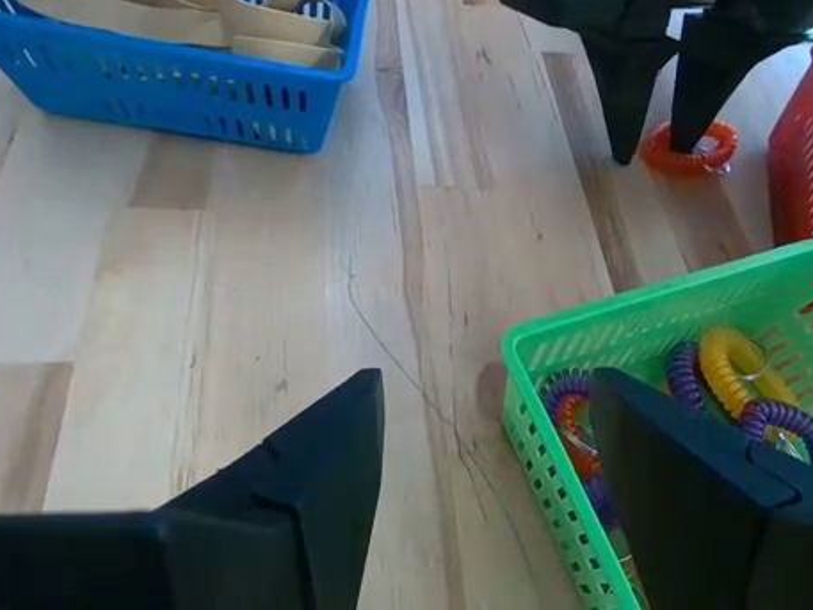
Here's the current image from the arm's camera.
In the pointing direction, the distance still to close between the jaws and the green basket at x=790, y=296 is 12.7 centimeters.
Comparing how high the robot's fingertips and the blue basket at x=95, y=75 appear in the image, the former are lower.
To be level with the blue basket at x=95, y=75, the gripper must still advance 15.0 centimeters.
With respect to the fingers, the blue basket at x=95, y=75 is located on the left.
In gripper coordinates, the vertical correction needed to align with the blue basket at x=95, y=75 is 5.6 centimeters up.
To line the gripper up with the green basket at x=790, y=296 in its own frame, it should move 13.3 centimeters right and 3.0 centimeters down.
